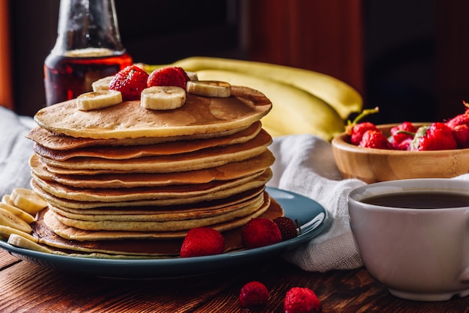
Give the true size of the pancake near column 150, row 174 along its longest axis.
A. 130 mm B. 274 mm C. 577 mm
A
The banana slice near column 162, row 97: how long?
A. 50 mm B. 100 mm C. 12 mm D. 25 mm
D
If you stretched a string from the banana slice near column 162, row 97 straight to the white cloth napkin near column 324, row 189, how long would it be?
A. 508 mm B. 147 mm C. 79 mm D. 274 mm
B
